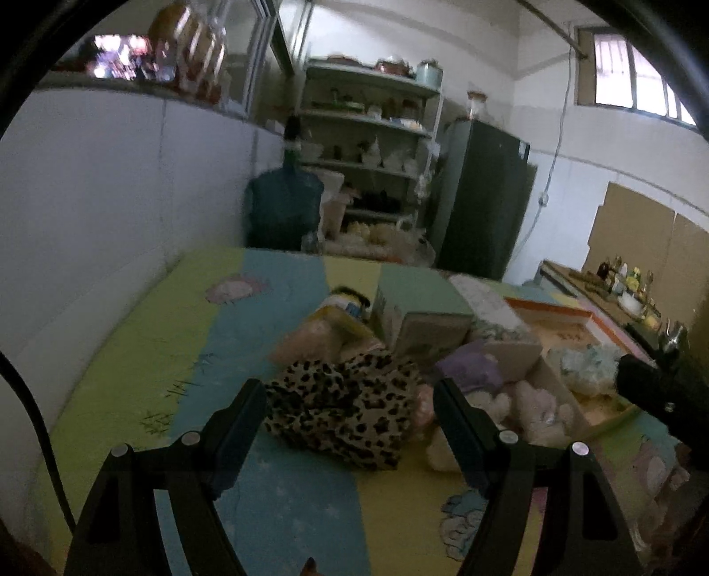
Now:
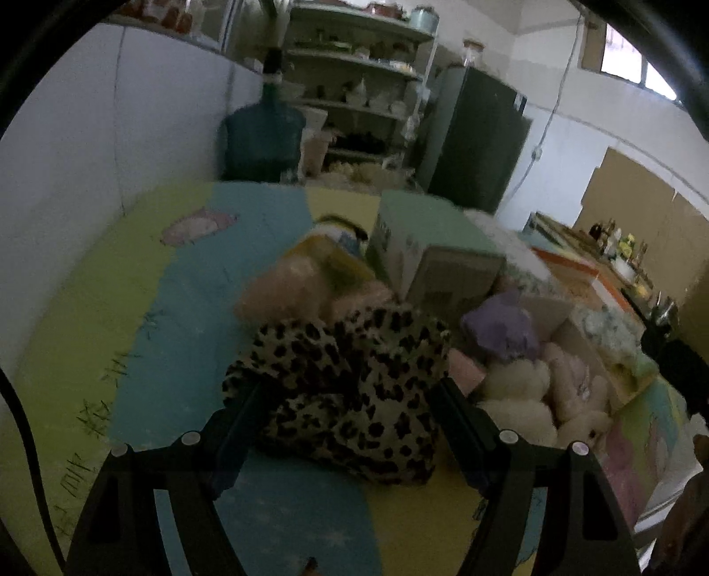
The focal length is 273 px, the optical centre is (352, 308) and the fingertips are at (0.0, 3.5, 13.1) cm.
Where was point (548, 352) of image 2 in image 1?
[517, 388]
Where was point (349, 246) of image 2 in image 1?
[354, 312]
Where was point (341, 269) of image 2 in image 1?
[348, 329]
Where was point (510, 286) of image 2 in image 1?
[478, 337]
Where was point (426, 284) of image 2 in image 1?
[408, 340]
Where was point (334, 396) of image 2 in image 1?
[338, 409]
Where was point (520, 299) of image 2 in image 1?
[484, 346]
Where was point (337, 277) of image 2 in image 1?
[345, 334]
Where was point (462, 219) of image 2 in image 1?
[445, 285]
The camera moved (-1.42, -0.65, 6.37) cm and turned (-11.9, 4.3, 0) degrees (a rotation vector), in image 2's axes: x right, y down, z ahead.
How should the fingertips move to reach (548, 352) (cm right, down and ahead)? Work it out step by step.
In image 1: (517, 388)
Lens distortion: too large to triangulate
Depth by eye ≈ 16.9 cm
Right of the camera ≈ 15.2 cm
Down from the camera ≈ 3.4 cm
Offset = (right, down, depth) - fingertips = (15.2, 3.4, 16.9) - (0.0, 3.5, 13.1) = (15.2, -0.1, 3.8) cm
Between the fingers? no
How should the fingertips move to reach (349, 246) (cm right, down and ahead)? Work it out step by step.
In image 1: (354, 312)
Lens distortion: small
Without the rotation = (354, 312) rotated by (11.9, -4.3, 0) degrees = (333, 255)
Disparity in x = 333 - 349 = -16 px
Pixels from centre = 333 - 352 = -19 px
Depth = (focal length · move right - pixels from centre · move ahead) / disparity = (273 · (-1.42) - (-19) · 6.37) / (-16) = (-387.66 - (-121.03)) / (-16) = -266.63 / (-16) = 16.7 cm
Right of the camera = (x - centre x) · depth / focal length = (349 - 352) · 16.7 / 273 = -0.2 cm
Down from the camera = (y - centre y) · depth / focal length = (246 - 308) · 16.7 / 273 = -3.8 cm
Offset = (right, down, depth) - fingertips = (-0.2, -3.8, 16.7) - (0.0, 3.5, 13.1) = (-0.2, -7.3, 3.6) cm
Between the fingers? no
